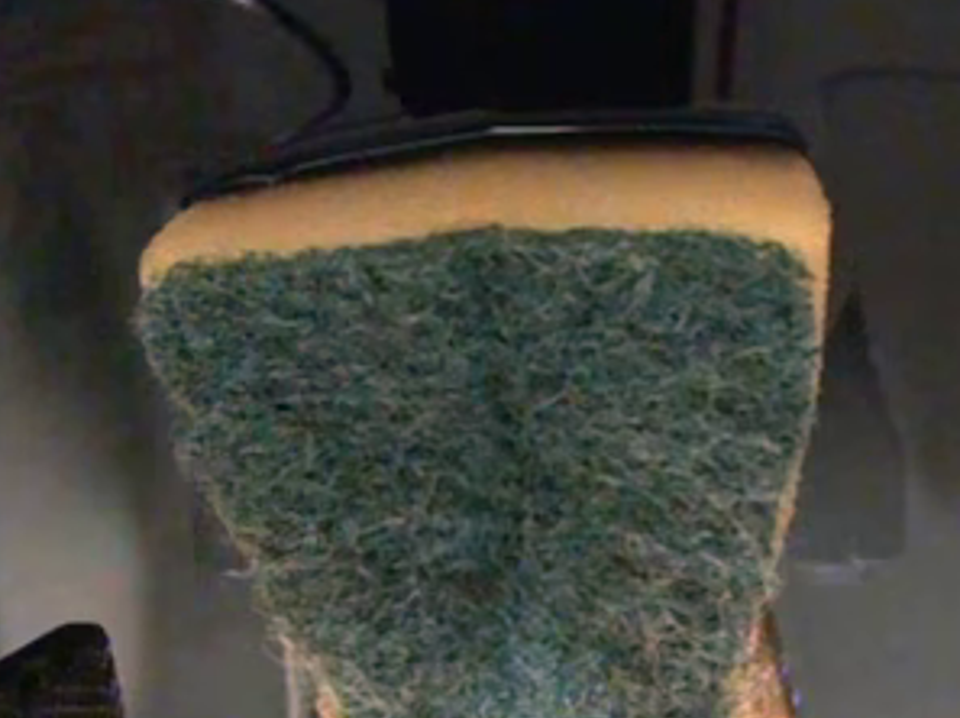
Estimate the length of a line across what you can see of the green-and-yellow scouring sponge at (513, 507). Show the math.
Actual size ≈ 4.2 cm
Edges: (214, 507), (790, 507)
Size in the image = 790 − 214 = 576 px
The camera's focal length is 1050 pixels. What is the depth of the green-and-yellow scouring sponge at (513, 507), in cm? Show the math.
Depth = focal length × actual size / size in the image = 1050 × 4.2 / 576 = 7.7 cm
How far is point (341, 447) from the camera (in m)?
0.075
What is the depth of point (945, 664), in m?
0.116
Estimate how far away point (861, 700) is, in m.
0.117
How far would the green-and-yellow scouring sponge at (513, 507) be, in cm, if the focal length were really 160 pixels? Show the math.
Depth = focal length × actual size / size in the image = 160 × 4.2 / 576 = 1.2 cm
